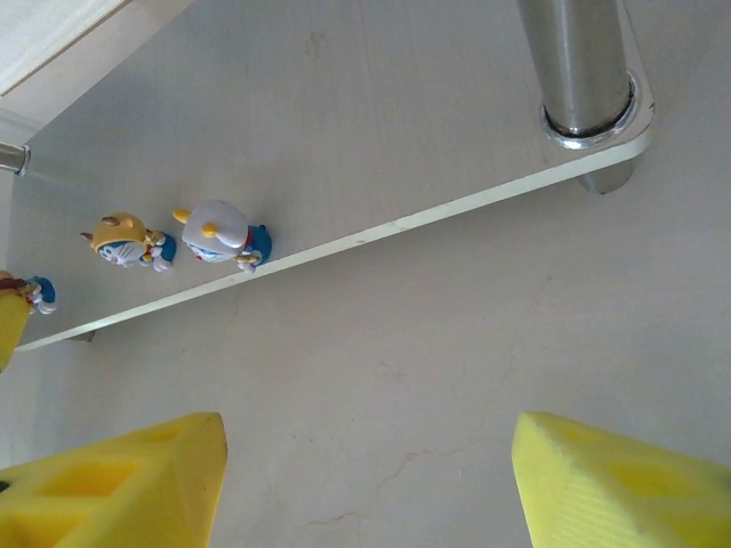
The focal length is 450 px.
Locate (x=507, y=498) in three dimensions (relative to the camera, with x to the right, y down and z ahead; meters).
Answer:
(0.068, 0.106, 0.210)

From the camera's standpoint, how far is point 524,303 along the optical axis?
21.9cm

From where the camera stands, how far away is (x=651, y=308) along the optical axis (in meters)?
0.190

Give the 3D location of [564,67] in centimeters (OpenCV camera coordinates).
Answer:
(5.5, -5.6, 12.2)

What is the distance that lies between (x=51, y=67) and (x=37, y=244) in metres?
0.345

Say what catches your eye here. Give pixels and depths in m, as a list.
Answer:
- metal shelf leg [583, 69]: 0.121 m

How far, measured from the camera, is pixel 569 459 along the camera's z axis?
0.071m

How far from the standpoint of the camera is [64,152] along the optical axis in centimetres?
37.6

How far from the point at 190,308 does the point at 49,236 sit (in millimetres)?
137

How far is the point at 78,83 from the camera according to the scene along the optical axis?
1.748 feet

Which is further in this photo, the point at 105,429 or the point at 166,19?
the point at 166,19

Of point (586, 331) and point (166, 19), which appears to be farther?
point (166, 19)

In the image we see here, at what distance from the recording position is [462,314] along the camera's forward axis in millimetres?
236

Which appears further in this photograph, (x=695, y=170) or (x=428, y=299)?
(x=428, y=299)

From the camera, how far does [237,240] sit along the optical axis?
0.644 ft

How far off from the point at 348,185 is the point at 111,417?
336 mm

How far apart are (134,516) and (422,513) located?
0.668 ft

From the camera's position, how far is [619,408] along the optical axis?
191 mm
